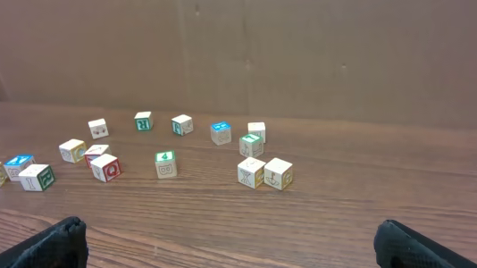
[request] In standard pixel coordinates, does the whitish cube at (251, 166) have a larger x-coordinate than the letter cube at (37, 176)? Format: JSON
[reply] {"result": "yes"}
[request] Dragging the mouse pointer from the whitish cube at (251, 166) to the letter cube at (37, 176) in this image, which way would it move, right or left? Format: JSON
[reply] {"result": "left"}
